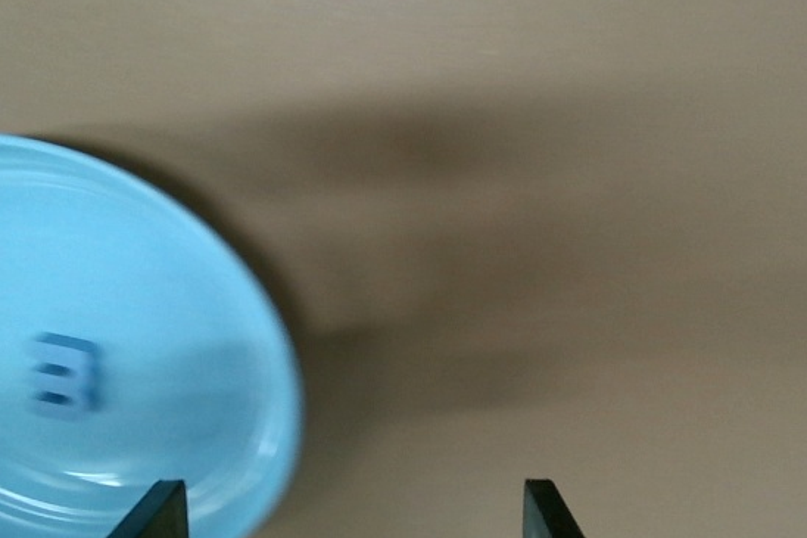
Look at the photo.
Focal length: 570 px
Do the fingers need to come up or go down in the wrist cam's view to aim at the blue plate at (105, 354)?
Up.

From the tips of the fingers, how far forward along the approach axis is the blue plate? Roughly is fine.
About 0.07 m.

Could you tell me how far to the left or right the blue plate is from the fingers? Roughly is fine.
0.11 m left.

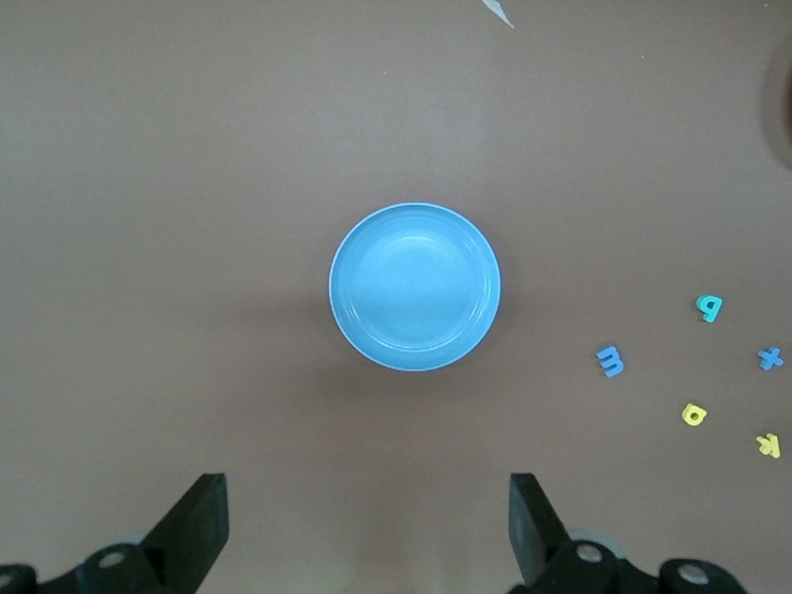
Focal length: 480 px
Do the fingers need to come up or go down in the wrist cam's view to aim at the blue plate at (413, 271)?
Up.

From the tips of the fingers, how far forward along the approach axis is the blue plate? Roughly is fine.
About 0.41 m.

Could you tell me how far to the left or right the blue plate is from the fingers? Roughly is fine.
0.03 m right.

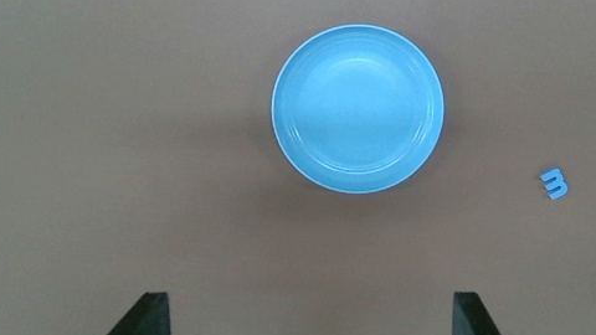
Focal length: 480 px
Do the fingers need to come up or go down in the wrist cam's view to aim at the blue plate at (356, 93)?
Up.

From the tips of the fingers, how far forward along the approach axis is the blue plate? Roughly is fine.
About 0.41 m.

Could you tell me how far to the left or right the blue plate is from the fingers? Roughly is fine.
0.03 m right.

